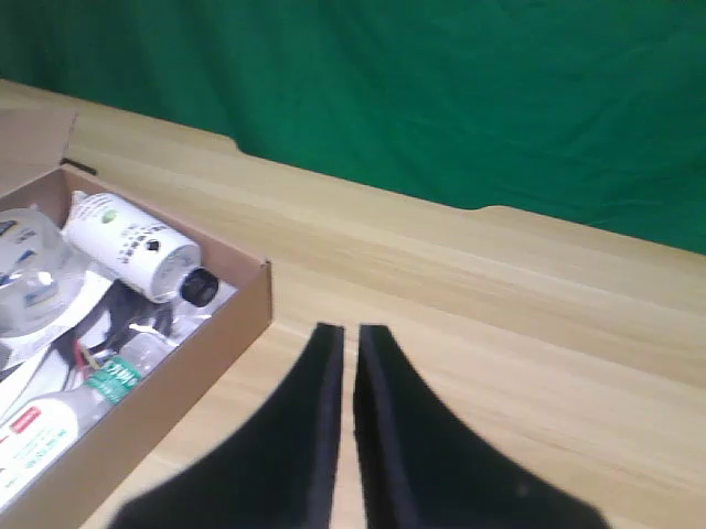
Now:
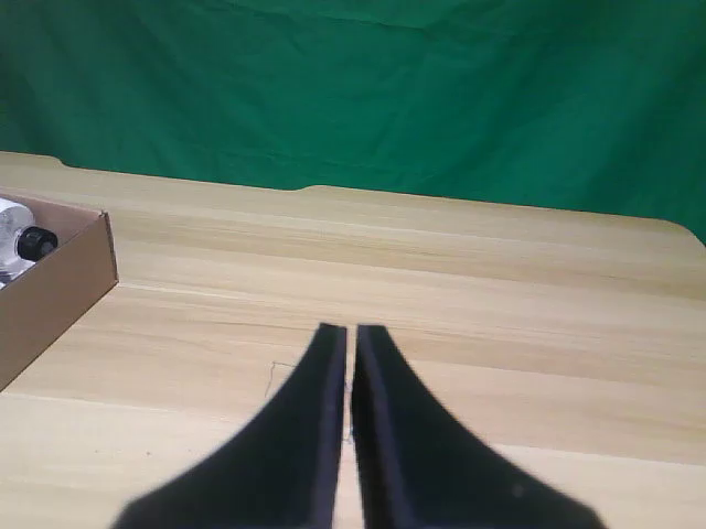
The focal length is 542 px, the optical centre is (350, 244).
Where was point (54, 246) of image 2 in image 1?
[215, 291]
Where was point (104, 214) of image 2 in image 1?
[266, 263]
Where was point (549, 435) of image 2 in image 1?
out of view
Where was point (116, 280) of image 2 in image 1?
[270, 320]
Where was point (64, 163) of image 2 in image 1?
[240, 149]
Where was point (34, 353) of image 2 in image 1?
[187, 408]
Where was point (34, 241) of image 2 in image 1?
[198, 288]
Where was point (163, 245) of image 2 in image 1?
[322, 275]
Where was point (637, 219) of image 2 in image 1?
out of view
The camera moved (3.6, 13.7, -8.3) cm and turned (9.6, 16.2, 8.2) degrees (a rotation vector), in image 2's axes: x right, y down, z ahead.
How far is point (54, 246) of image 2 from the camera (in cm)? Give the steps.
Match in image 1: (215, 291)
Lens distortion: small
Corrected for the turn = (215, 291) rotated by (-9.6, -16.2, -8.2) degrees = (44, 431)
Shift in y = 431 - 246 = 185 px
Pixels from centre = 431 - 244 = 187 px
Depth = (focal length × move down - pixels from centre × move ahead) / shift = (542 × 13.7 - 187 × (-8.3)) / 185 = (7425.4 - (-1552.1)) / 185 = 8977.5 / 185 = 48.5 cm
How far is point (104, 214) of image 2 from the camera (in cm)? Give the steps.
Match in image 1: (266, 263)
Lens distortion: small
Corrected for the turn = (266, 263) rotated by (-9.6, -16.2, -8.2) degrees = (104, 387)
Shift in y = 387 - 214 = 173 px
Pixels from centre = 387 - 244 = 143 px
Depth = (focal length × move down - pixels from centre × move ahead) / shift = (542 × 13.7 - 143 × (-8.3)) / 173 = (7425.4 - (-1186.9)) / 173 = 8612.3 / 173 = 49.8 cm
